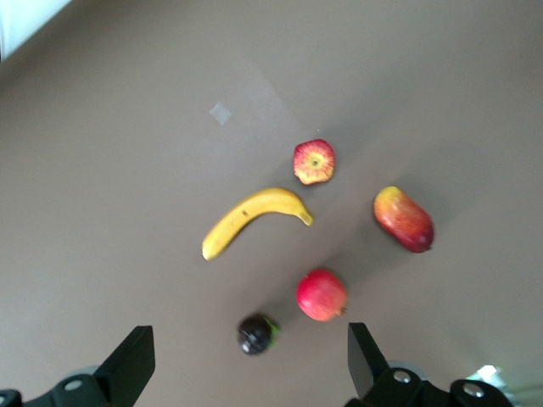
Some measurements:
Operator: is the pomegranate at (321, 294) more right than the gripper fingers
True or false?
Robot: True
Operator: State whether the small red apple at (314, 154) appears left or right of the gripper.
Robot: Right
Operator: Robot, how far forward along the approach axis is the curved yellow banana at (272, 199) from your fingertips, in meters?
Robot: Roughly 0.366 m
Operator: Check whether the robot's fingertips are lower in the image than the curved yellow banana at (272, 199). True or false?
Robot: True
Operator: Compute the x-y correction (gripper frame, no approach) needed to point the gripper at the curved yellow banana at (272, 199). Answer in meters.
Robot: Right by 0.007 m and up by 0.042 m
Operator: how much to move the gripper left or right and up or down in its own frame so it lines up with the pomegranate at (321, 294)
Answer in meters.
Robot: Right by 0.082 m and down by 0.101 m
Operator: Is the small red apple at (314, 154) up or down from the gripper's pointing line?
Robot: Up
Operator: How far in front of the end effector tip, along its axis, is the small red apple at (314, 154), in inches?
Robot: Roughly 13.0 in
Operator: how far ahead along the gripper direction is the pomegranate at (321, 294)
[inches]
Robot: Roughly 13.1 in
